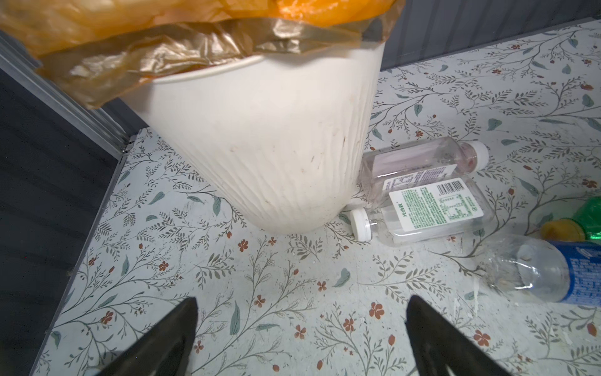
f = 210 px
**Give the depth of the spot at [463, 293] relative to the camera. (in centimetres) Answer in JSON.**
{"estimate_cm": 24.2}

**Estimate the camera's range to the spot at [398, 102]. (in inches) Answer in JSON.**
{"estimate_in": 16.4}

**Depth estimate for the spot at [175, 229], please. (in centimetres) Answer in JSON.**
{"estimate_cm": 35.4}

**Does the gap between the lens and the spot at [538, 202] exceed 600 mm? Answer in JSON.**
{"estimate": false}

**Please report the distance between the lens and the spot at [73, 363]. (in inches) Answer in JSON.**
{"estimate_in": 10.8}

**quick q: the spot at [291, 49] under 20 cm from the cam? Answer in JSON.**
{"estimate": true}

